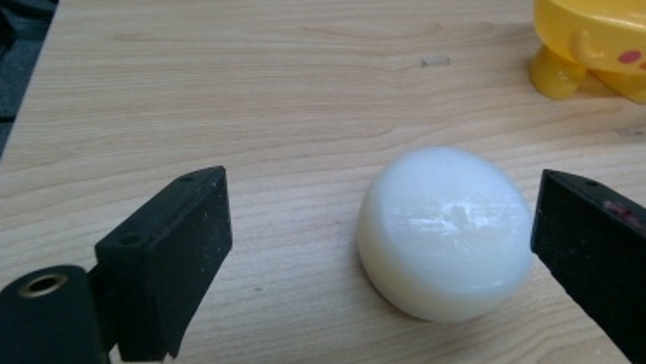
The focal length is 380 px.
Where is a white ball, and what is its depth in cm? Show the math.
Pixel: (445, 230)
Opposite edges: (444, 149), (444, 320)
Apparent size = 320 − 149 = 171 px
Physical size ≈ 6.5 cm
Distance = focal length × physical size ÷ apparent size = 380 × 6.5 ÷ 171 = 14.4 cm
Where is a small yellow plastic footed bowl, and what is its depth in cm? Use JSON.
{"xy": [629, 38], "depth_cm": 19.1}
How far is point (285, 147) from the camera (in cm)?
19.1
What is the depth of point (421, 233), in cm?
13.1
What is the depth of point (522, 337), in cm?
14.9
